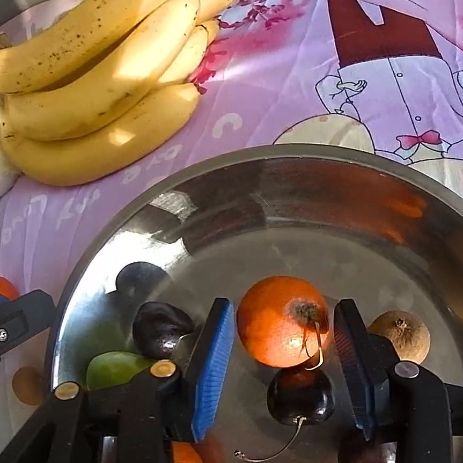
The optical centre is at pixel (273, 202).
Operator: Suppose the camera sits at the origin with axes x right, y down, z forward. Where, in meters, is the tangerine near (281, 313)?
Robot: 0.000, 0.029, 0.101
